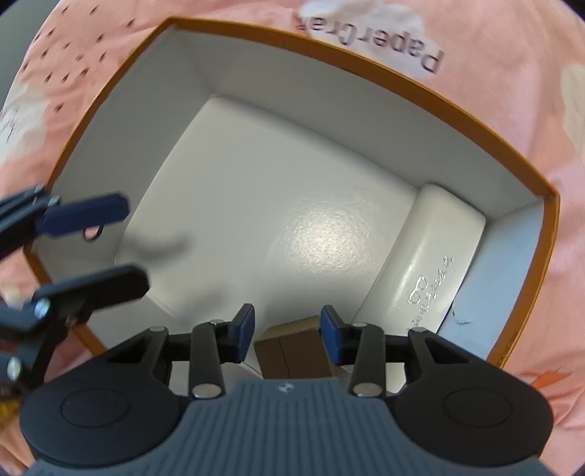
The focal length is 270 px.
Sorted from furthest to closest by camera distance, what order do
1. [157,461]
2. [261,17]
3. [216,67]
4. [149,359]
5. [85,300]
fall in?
[261,17] > [216,67] > [85,300] > [149,359] > [157,461]

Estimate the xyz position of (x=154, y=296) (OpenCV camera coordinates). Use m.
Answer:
(-0.128, 0.047, 0.237)

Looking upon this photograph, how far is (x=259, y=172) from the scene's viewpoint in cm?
23.0

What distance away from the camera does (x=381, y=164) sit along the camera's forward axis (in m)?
0.20

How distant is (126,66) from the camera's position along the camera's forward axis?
141mm

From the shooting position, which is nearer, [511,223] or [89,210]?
[89,210]

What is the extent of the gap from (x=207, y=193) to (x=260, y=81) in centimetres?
11.1

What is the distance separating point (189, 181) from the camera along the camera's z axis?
0.24m

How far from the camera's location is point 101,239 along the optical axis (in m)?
0.21

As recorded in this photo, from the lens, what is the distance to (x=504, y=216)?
0.469 feet

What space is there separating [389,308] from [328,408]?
14.3cm

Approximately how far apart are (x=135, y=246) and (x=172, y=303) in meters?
0.07

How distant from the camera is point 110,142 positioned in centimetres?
17.0

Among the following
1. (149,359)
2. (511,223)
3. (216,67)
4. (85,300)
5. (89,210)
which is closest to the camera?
(149,359)

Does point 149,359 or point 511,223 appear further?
point 511,223

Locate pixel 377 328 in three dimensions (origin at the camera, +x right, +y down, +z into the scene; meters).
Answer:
(0.033, 0.030, 0.094)

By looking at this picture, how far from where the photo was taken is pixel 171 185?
9.60 inches

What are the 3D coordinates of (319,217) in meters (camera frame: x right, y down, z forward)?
(0.025, -0.023, 0.218)

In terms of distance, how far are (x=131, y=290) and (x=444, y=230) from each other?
194 mm

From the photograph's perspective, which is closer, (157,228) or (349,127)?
(349,127)

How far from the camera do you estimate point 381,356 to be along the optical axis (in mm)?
73

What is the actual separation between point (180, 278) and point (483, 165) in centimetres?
24.6

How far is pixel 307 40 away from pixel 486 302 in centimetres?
18.6
